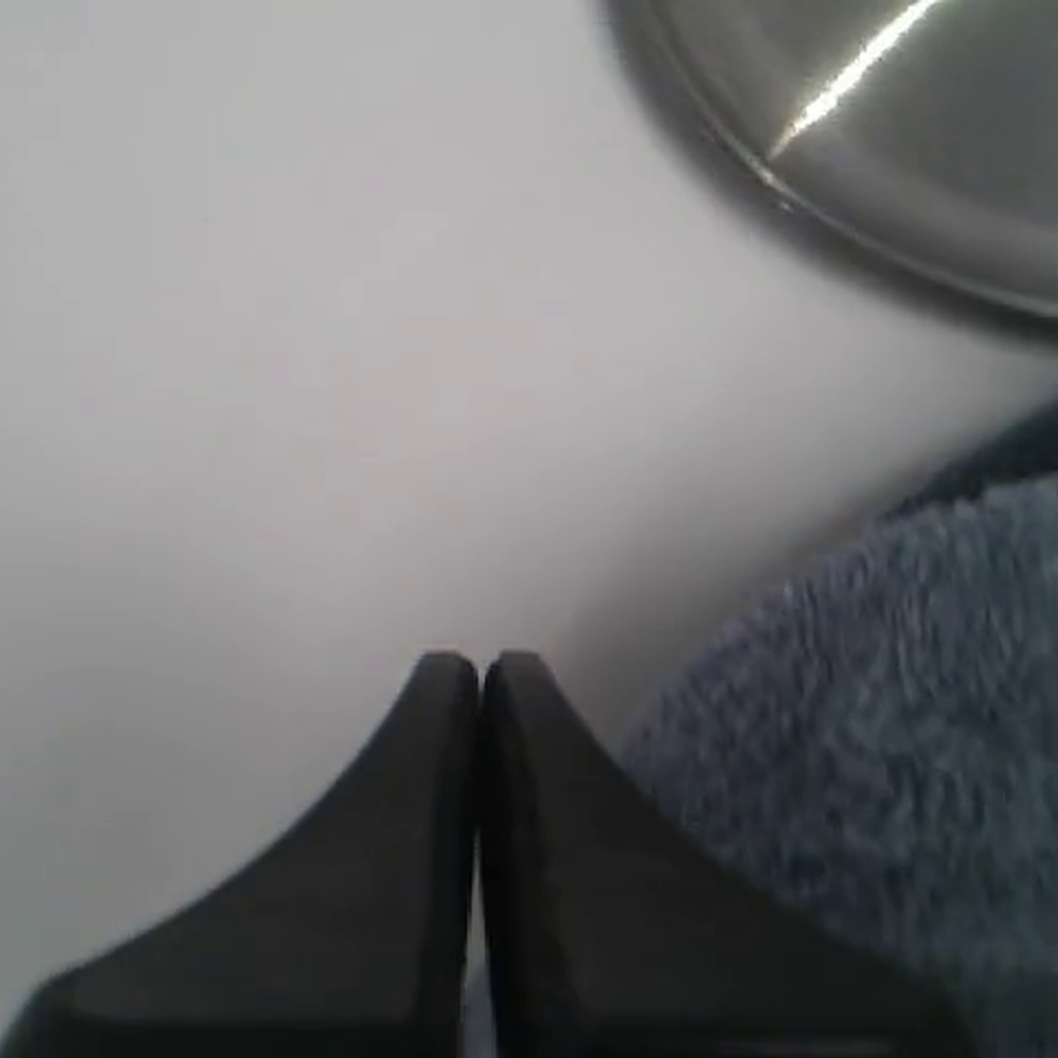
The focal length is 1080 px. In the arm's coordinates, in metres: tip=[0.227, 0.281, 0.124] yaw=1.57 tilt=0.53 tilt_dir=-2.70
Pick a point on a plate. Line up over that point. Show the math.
Plate: at (953, 133)
Going straight down, the gripper lands at: (600, 699)
Offset right in the image ~ 0.079 m
Offset up in the image ~ 0.129 m
Image right, in the arm's axes = (cos(yaw), sin(yaw)) = (cos(1.57), sin(1.57)) = (0.001, 1.000)
Image up, in the arm's axes = (-sin(yaw), cos(yaw)) = (-1.000, 0.001)
Move = offset right * image right + offset up * image up = 0.079 * (0.001, 1.000) + 0.129 * (-1.000, 0.001) = (-0.129, 0.079) m
Goal = tip + move = (0.227, 0.281) + (-0.129, 0.079) = (0.098, 0.360) m
Distance to move = sqrt((-0.129)**2 + 0.079**2) = 0.151 m
Lined up to begin with (within 0.02 m)? 0.151 >= 0.02, so no
